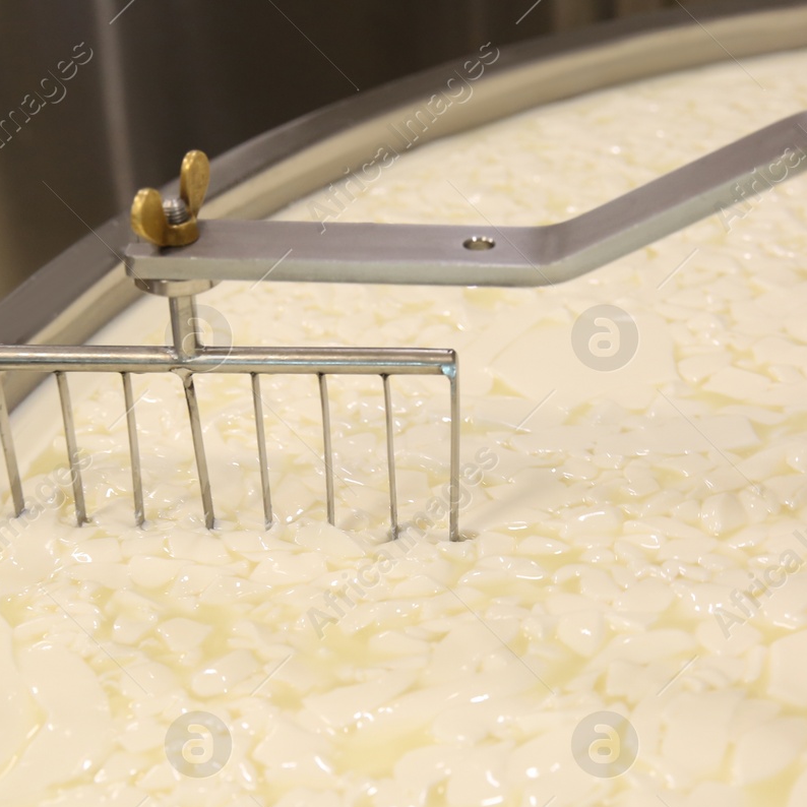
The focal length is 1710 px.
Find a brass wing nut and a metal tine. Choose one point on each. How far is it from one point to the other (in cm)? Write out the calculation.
Brass wing nut: at (177, 210), depth: about 99.2 cm
Metal tine: at (453, 450), depth: about 104.6 cm
Difference across the image: about 21.2 cm
Depth difference = 104.6 - 99.2 = 5.4 cm
Distance = sqrt(difference across the image^2 + depth difference^2) = sqrt(21.2^2 + 5.4^2) = 21.9 cm
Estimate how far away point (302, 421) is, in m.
1.180
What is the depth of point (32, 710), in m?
0.962
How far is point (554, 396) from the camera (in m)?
1.206
